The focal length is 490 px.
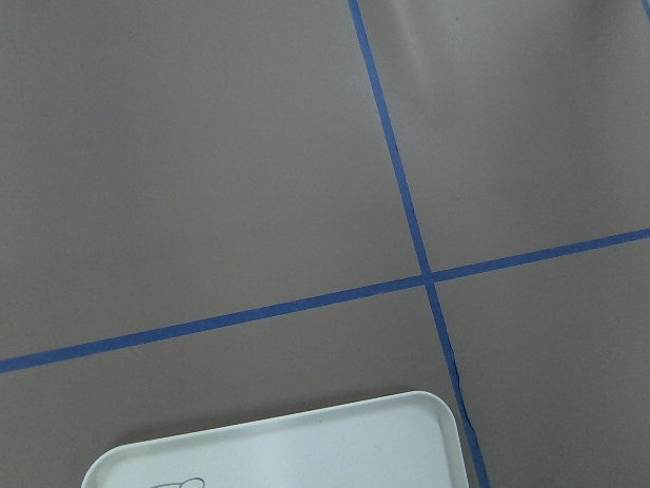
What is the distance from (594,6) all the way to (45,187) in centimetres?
65.5

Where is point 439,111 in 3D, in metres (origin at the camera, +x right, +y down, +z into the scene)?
(0.123, -0.142, 0.525)

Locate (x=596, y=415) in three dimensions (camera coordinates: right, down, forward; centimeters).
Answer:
(26.3, 16.7, 47.5)

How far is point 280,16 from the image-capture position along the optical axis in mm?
515

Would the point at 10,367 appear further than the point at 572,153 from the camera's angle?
No

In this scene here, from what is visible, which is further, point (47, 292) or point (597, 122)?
point (597, 122)

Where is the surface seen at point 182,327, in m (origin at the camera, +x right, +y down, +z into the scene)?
(-0.122, 0.071, 0.419)

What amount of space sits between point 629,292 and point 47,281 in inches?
22.15

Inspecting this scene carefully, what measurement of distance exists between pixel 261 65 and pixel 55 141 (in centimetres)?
20.7

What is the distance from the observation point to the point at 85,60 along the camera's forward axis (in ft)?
1.51

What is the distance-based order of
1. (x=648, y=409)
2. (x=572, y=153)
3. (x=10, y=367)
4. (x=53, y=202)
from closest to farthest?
(x=10, y=367)
(x=53, y=202)
(x=648, y=409)
(x=572, y=153)

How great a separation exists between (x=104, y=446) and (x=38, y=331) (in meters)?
0.11

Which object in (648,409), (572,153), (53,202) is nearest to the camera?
(53,202)

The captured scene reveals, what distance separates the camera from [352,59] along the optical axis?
1.703 feet

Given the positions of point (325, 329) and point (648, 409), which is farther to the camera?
point (648, 409)

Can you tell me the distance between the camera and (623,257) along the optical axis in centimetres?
52.5

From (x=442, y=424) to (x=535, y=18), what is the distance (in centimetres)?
47.7

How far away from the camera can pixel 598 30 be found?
0.60 metres

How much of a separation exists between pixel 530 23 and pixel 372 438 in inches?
19.67

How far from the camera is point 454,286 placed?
18.84 inches

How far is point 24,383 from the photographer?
1.263 feet

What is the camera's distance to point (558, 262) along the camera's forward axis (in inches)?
20.01

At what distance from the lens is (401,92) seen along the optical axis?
52.1cm
